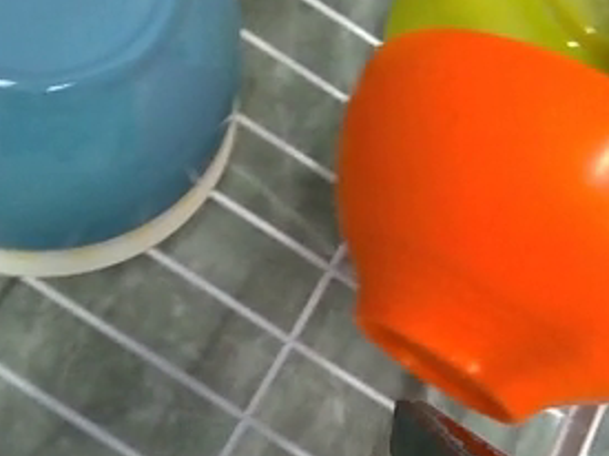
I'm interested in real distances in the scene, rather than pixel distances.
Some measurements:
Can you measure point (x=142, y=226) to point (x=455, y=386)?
93 millimeters.

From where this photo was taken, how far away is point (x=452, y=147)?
184 millimeters.

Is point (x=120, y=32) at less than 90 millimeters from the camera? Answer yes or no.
No.

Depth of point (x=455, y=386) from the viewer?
213 millimeters.

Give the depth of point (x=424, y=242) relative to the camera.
191 millimeters.

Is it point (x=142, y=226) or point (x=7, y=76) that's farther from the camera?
Point (x=142, y=226).

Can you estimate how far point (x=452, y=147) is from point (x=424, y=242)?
21 millimeters.

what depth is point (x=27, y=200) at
207 millimeters.

